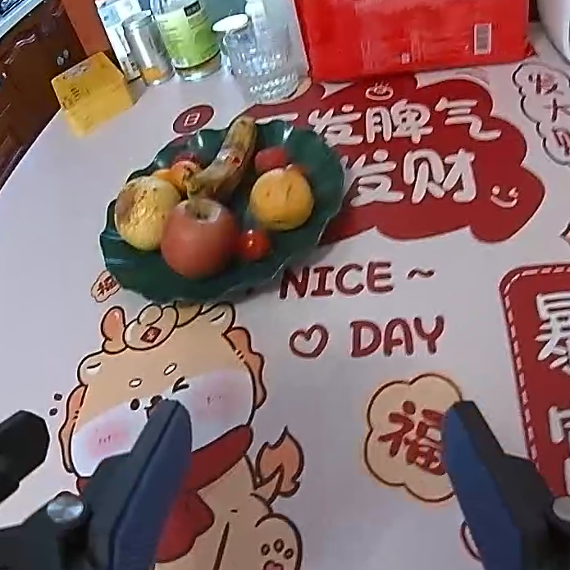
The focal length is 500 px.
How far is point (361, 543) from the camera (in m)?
0.279
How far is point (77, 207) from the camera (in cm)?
55.0
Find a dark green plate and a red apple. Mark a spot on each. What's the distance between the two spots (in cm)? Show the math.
Dark green plate: pixel (143, 271), depth ≈ 44.0 cm
Red apple: pixel (198, 244), depth ≈ 39.5 cm
Gap across the image ≈ 6.6 cm
Depth gap = 44.0 - 39.5 = 4.5 cm
Straight-line distance = √(gap across the image² + depth gap²) = √(6.6² + 4.5²) = 8.0 cm
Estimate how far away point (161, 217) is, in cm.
43.0
